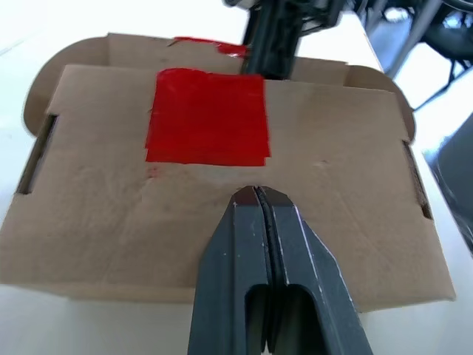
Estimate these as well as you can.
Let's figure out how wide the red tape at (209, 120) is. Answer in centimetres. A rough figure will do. That'd be about 4 centimetres.
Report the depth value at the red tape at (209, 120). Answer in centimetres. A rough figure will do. Looks like 11 centimetres.
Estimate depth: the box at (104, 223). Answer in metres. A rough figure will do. Somewhere near 0.09 metres.
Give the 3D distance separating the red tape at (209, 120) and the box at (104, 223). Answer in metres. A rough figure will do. Around 0.05 metres, point to point.
